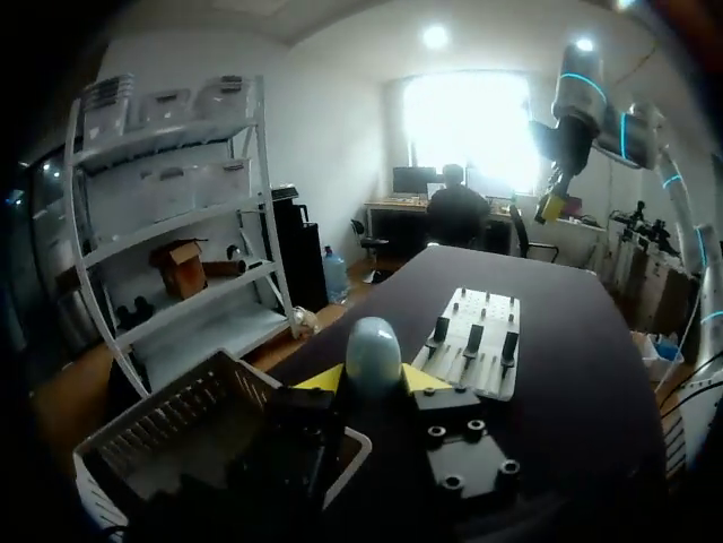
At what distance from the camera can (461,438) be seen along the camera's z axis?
0.197ft

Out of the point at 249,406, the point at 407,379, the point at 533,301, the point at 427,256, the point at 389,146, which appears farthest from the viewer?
the point at 389,146

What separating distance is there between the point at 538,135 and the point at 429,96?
121.58 inches

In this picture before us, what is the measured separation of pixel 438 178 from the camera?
99.10 inches

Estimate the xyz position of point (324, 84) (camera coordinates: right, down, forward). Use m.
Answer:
(-0.508, -2.053, 1.886)

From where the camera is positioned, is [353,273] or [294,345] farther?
[353,273]

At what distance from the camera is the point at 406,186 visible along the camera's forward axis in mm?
2788

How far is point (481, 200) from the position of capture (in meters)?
1.735

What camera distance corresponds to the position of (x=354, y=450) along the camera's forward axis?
0.162 metres

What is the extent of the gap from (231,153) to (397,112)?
2402 millimetres

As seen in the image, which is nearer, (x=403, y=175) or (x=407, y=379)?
(x=407, y=379)

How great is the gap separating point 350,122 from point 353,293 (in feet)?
6.367

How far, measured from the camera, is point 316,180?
85.24 inches

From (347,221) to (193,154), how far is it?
1811 millimetres

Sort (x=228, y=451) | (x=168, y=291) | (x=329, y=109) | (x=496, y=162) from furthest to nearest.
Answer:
(x=496, y=162)
(x=329, y=109)
(x=168, y=291)
(x=228, y=451)

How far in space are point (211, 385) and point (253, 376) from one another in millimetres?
99

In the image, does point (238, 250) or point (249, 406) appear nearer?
point (249, 406)

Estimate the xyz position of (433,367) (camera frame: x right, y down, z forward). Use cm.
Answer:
(9.0, 13.3, 32.5)

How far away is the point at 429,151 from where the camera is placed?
275.4 cm

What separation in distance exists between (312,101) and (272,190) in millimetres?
1165

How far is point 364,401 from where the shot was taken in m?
0.096

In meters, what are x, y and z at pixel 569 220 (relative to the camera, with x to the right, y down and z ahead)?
(1.986, -0.571, 1.727)

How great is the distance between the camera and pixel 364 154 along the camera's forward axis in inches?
103.89
